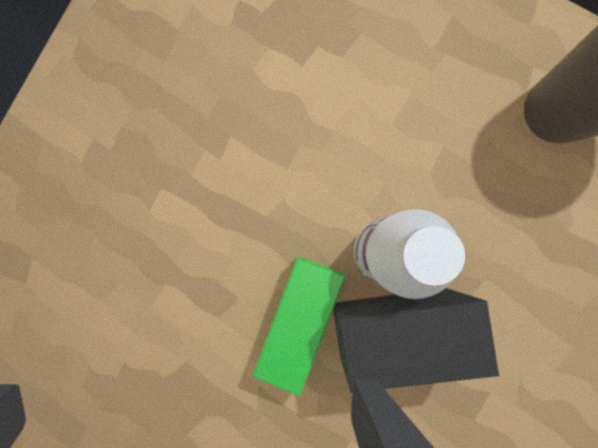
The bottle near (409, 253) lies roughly 13.7 centimetres from the fingertips.
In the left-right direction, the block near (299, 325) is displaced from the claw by 5.2 centimetres right.
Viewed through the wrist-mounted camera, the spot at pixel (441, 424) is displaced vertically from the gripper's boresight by 15.0 centimetres down.
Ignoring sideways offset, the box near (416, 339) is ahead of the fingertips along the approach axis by 11.7 centimetres.
